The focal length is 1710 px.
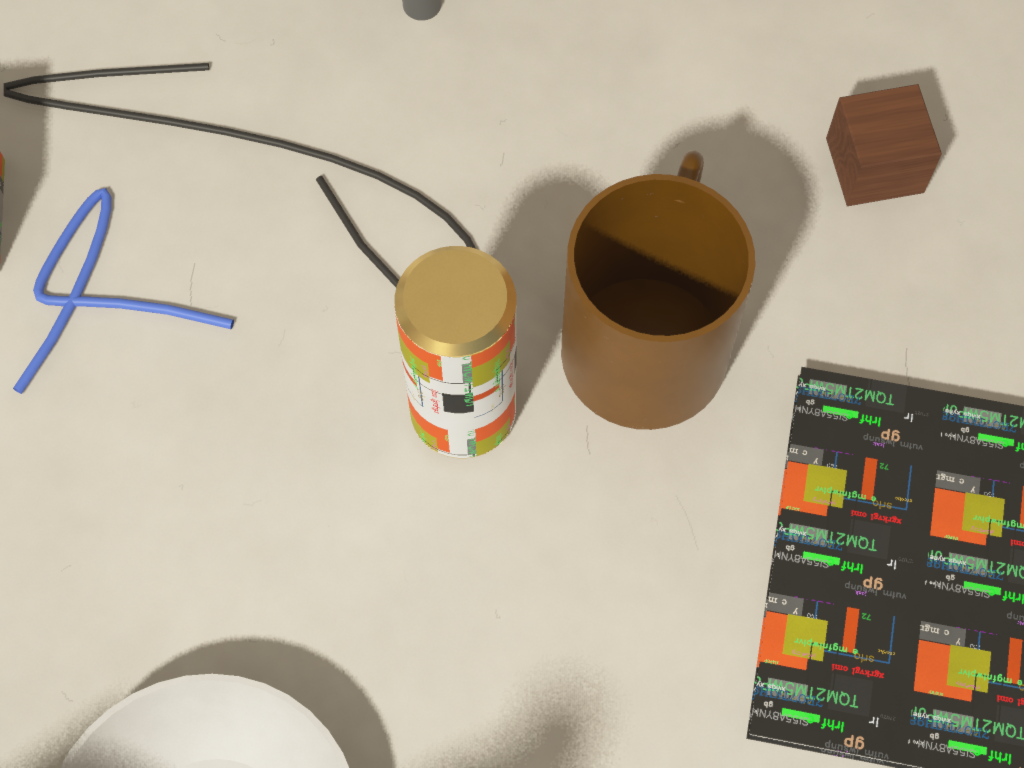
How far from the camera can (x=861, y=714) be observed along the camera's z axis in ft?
2.591

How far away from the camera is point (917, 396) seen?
85.1 cm

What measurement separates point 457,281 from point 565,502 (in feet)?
0.503

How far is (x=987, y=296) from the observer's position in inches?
34.87

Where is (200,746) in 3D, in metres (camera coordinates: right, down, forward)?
(-0.143, 0.167, 0.788)

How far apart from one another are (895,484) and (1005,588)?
7.1cm

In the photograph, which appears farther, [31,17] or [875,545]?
[31,17]

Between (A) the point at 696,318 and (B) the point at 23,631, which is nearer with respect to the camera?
(B) the point at 23,631

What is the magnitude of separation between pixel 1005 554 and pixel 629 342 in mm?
216

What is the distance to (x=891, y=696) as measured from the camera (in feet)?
2.602

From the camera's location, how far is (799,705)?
31.16 inches

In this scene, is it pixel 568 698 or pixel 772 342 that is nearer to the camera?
pixel 568 698

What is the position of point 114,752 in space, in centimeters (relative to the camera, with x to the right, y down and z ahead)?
(-18.0, 16.7, 77.4)

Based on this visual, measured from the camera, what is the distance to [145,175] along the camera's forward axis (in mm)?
913

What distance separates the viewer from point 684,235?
83.3 centimetres

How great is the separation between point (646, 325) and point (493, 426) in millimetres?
107

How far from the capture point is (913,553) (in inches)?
32.27
